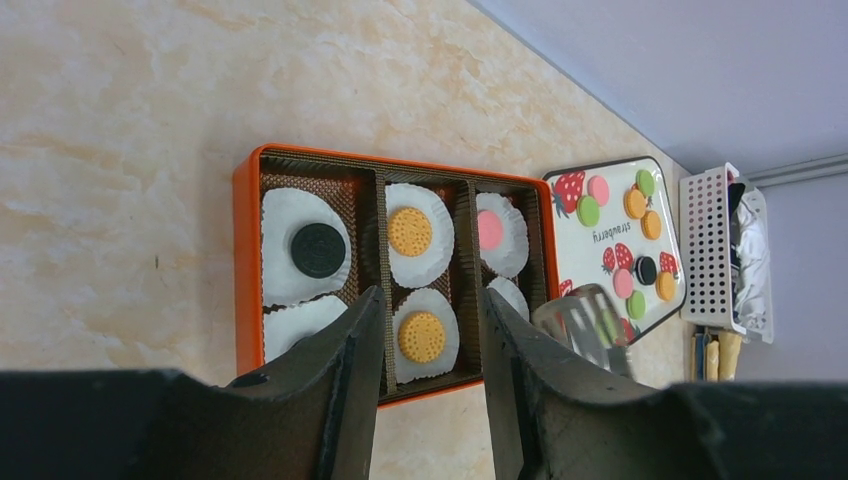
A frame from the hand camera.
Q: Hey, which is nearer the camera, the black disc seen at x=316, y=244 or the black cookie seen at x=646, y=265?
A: black disc
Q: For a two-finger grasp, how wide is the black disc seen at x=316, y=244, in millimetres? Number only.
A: 45
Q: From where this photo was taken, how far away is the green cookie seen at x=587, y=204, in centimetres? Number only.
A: 61.3
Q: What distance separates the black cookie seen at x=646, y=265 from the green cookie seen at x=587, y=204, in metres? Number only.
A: 0.174
